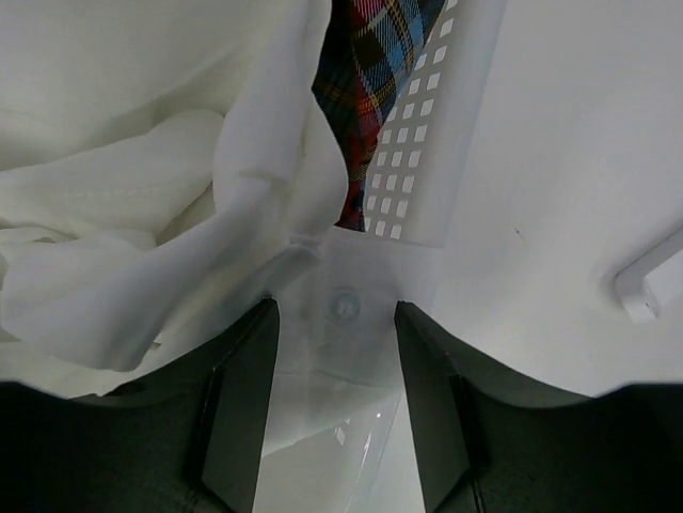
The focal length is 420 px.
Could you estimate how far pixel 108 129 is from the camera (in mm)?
178

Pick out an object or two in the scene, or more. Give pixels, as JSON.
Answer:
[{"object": "container", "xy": [427, 118]}]

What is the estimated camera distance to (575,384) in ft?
1.029

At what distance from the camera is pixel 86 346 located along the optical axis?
112 millimetres

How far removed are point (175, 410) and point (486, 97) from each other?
0.883ft

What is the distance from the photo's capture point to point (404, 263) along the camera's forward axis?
15.0 centimetres

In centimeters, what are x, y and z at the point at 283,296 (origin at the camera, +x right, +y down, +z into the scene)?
(-2.0, 1.2, 14.2)

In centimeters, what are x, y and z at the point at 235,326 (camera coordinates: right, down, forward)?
(-3.0, 1.9, 11.7)

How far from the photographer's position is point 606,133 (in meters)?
0.284

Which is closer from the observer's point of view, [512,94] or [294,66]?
[294,66]

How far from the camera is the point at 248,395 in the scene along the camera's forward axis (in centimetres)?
10.4

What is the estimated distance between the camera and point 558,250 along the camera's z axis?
0.293m

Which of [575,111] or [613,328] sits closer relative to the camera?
[575,111]

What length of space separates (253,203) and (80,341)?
0.060m

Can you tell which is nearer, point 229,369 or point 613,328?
point 229,369

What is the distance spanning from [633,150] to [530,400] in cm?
30.0

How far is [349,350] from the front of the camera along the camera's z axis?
0.497ft

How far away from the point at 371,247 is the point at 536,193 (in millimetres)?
189
